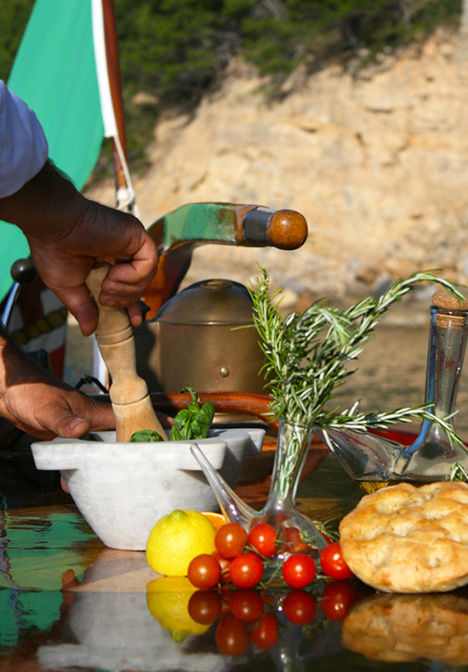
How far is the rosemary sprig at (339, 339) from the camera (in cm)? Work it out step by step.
Edges: (251, 298), (464, 298)
Actual size ≈ 20.3 cm
Size in the image = 464 - 251 = 213 px
Focal length ≈ 1830 px
Depth = focal length × actual size / size in the image = 1830 × 20.3 / 213 = 174.4 cm
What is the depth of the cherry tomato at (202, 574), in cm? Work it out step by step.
Edges: (204, 554), (204, 590)
Actual size ≈ 3.4 cm
Size in the image = 590 - 554 = 36 px
Depth = focal length × actual size / size in the image = 1830 × 3.4 / 36 = 172.8 cm
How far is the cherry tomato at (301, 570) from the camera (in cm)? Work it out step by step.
Edges: (299, 553), (299, 588)
Actual size ≈ 3.3 cm
Size in the image = 588 - 553 = 35 px
Depth = focal length × actual size / size in the image = 1830 × 3.3 / 35 = 172.5 cm
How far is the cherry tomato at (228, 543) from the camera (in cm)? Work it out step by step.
Edges: (231, 522), (231, 559)
Actual size ≈ 3.5 cm
Size in the image = 559 - 522 = 37 px
Depth = focal length × actual size / size in the image = 1830 × 3.5 / 37 = 173.1 cm
